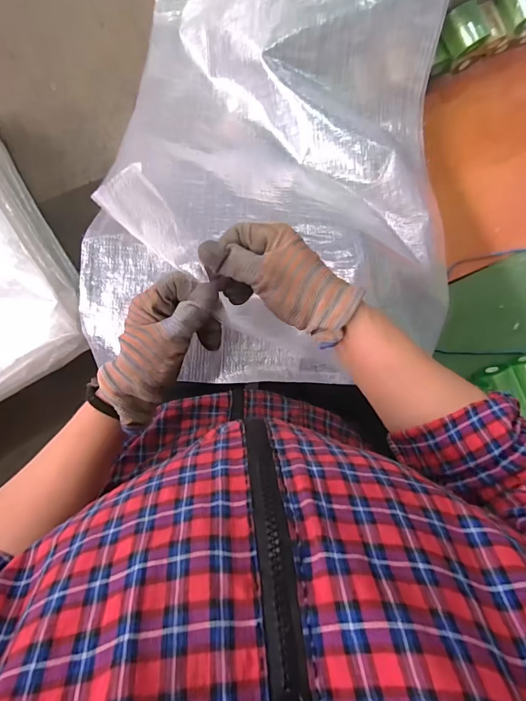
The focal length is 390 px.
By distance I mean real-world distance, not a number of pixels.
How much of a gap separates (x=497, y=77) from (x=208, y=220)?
741 millimetres

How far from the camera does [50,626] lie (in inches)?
6.58

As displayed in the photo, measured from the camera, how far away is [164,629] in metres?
0.164

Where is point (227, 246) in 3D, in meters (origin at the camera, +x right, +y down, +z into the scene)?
(-0.030, -0.084, 0.295)

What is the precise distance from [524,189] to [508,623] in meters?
0.853

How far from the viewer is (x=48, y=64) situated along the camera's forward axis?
70.8 centimetres

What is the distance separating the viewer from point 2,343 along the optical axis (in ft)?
1.718

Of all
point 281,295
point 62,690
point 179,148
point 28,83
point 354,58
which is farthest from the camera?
point 28,83

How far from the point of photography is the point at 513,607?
18.6 centimetres

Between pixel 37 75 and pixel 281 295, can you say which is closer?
pixel 281 295

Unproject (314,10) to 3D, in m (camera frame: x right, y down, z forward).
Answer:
(0.080, -0.539, 0.557)

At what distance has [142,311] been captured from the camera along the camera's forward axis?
0.299 meters

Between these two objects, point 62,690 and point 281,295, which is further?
point 281,295

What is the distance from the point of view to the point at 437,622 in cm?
16.7

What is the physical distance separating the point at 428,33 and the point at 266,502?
0.744 meters

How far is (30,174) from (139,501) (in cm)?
77.5

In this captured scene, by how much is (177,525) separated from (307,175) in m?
0.527

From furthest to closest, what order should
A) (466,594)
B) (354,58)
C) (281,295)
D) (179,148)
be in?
(354,58), (179,148), (281,295), (466,594)

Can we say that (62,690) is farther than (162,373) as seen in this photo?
No

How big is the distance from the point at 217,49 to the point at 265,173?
276mm

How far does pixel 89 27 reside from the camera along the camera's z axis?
2.343ft

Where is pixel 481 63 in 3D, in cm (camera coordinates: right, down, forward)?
(44.2, -59.3, 76.2)

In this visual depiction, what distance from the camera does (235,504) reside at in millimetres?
205
